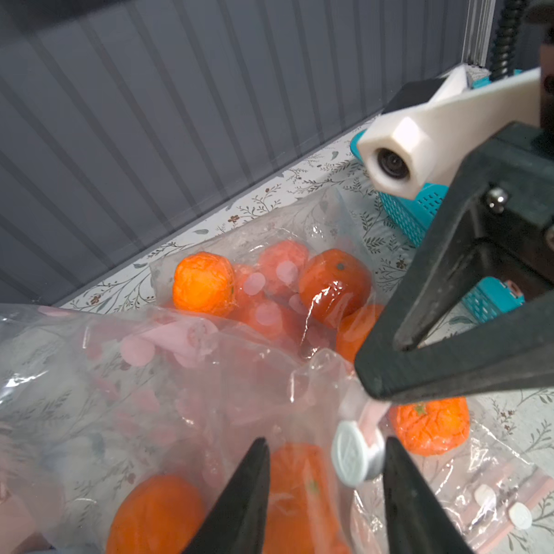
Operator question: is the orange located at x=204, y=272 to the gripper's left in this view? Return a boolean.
true

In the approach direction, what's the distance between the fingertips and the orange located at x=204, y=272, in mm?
195 millimeters

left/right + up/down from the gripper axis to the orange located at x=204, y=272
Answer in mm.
109 millimeters to the left / 38 millimeters down

